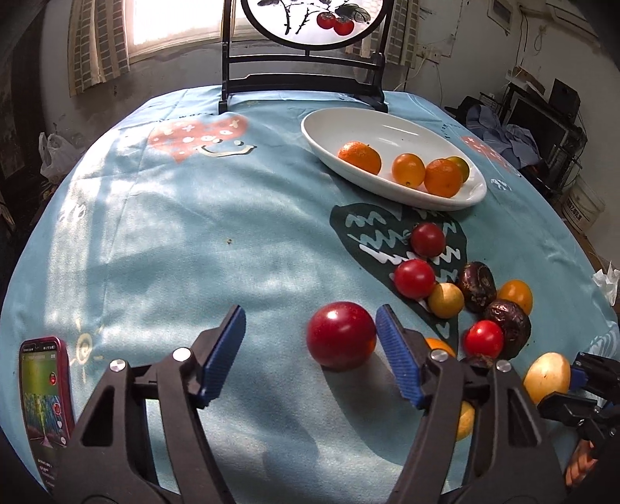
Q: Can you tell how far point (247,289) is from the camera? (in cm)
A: 15.5 centimeters.
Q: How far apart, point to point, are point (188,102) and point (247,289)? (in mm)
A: 517 millimeters.
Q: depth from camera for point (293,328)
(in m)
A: 0.142 meters.
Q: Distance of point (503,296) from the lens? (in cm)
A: 14.6 centimeters.
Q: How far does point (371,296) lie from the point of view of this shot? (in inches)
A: 6.4 inches.
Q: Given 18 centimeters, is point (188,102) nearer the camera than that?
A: No.
